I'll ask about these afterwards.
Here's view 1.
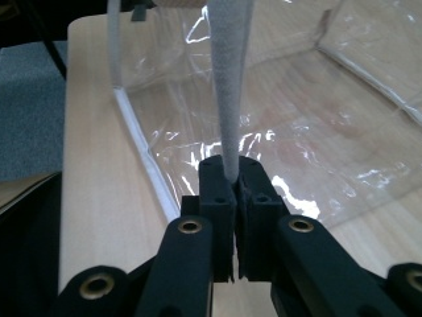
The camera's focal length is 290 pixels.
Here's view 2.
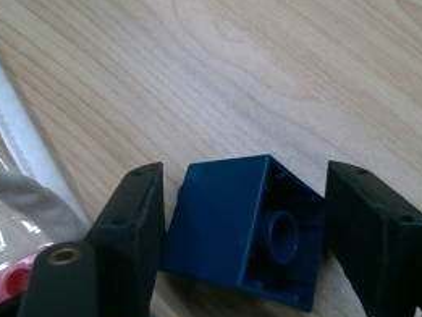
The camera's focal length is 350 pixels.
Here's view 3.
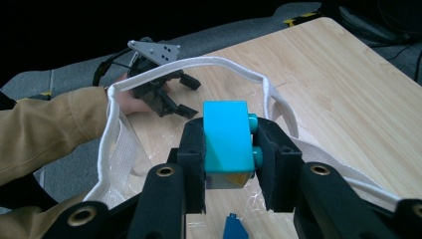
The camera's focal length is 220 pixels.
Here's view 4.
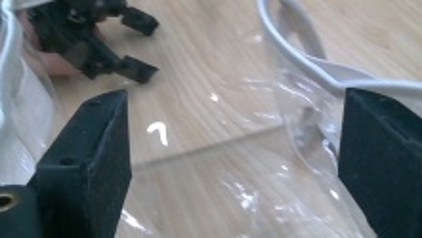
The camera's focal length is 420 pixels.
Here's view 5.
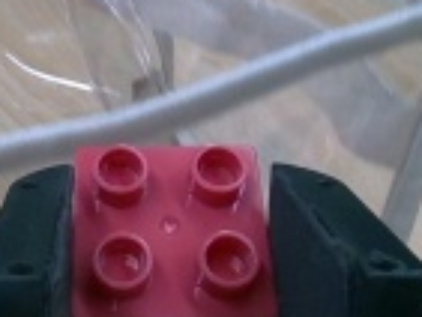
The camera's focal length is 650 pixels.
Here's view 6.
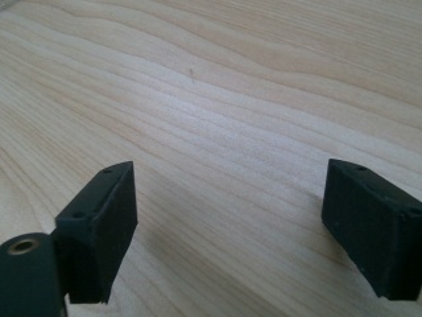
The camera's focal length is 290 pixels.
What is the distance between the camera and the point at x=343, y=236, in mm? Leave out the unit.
81

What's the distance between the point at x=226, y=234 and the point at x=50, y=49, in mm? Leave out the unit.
149

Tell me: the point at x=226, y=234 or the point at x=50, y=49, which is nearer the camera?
point at x=226, y=234

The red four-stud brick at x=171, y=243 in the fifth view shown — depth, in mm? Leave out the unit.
108

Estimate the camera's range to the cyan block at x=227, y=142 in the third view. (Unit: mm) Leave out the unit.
92

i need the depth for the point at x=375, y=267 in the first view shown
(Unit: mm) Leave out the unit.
185

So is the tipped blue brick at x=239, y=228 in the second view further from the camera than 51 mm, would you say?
Yes.

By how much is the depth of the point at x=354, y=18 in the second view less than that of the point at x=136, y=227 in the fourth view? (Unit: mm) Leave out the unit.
212

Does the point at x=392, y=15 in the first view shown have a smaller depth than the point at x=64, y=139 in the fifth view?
No.

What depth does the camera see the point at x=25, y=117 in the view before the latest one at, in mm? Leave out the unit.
400

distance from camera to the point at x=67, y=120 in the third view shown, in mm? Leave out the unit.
359

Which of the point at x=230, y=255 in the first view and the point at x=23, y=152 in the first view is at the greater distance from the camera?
point at x=23, y=152 in the first view

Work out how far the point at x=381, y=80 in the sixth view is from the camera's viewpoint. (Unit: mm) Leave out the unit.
131

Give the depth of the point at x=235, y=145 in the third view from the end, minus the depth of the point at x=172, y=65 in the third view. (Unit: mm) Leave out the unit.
137

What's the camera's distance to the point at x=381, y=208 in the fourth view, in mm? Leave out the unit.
87

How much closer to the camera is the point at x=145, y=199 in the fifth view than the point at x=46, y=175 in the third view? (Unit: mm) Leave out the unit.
966

